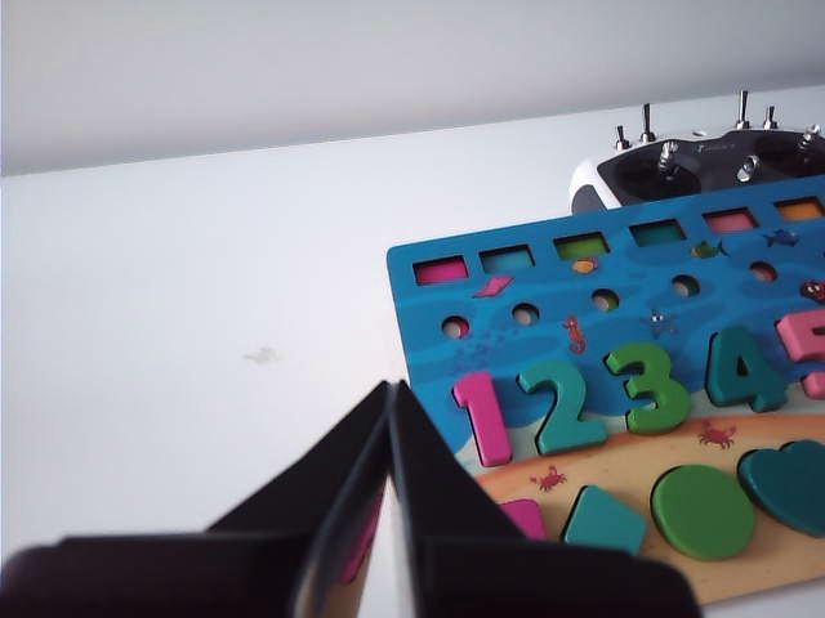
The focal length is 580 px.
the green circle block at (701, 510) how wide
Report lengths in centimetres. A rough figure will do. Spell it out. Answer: Four centimetres
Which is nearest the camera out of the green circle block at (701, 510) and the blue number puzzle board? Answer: The green circle block
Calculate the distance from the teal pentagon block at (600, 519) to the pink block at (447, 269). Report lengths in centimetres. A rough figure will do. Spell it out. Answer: Thirteen centimetres
